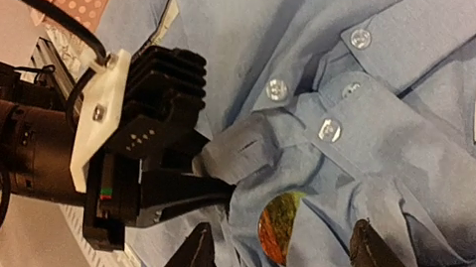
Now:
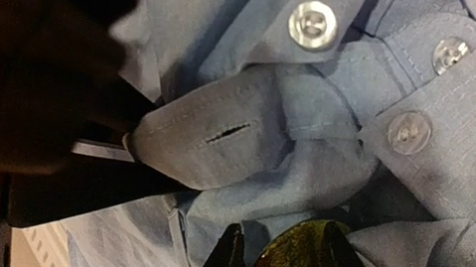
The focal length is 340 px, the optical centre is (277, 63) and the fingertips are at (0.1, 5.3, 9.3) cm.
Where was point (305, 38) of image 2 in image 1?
[274, 96]
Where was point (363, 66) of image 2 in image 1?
[307, 104]
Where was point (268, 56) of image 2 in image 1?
[260, 106]
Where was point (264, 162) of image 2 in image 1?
[267, 158]
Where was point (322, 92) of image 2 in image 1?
[289, 120]
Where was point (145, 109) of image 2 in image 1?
[205, 142]
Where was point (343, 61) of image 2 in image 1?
[298, 104]
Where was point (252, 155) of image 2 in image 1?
[260, 155]
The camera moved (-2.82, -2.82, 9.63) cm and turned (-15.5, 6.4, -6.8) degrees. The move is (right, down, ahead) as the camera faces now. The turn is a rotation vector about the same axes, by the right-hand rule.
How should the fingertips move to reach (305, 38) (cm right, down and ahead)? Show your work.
Same point in image 1: (274, 96)
Lens distortion: small
Corrected for the turn = (274, 96) rotated by (15.5, -6.4, 6.8) degrees = (237, 0)
Parallax in x = 237 − 305 = -68 px
Pixels from centre = 237 − 277 = -40 px
Depth = (focal length × move right − pixels from centre × move ahead) ÷ parallax = (340 × (-2.82) − (-40) × 9.63) ÷ (-68) = (-958.8 − (-385.2)) ÷ (-68) = -573.6 ÷ (-68) = 8.4 cm
Right of the camera = (x − centre x) × depth ÷ focal length = (305 − 277) × 8.4 ÷ 340 = 0.7 cm
Down from the camera = (y − centre y) × depth ÷ focal length = (38 − 63) × 8.4 ÷ 340 = -0.6 cm
Offset = (right, down, depth) − fingertips = (0.7, -0.6, 8.4) − (0.1, 5.3, 9.3) = (0.6, -5.9, -0.9) cm
If I closed now, would that point be between the fingertips? no
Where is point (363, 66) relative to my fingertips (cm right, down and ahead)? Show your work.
Same point in image 1: (307, 104)
Lens distortion: small
Corrected for the turn = (307, 104) rotated by (15.5, -6.4, 6.8) degrees = (269, 13)
Parallax in x = 269 − 363 = -94 px
Pixels from centre = 269 − 277 = -8 px
Depth = (focal length × move right − pixels from centre × move ahead) ÷ parallax = (340 × (-2.82) − (-8) × 9.63) ÷ (-94) = (-958.8 − (-77.04)) ÷ (-94) = -881.76 ÷ (-94) = 9.4 cm
Right of the camera = (x − centre x) × depth ÷ focal length = (363 − 277) × 9.4 ÷ 340 = 2.4 cm
Down from the camera = (y − centre y) × depth ÷ focal length = (66 − 63) × 9.4 ÷ 340 = 0.1 cm
Offset = (right, down, depth) − fingertips = (2.4, 0.1, 9.4) − (0.1, 5.3, 9.3) = (2.3, -5.2, 0.1) cm
If I closed now, would that point be between the fingertips? no
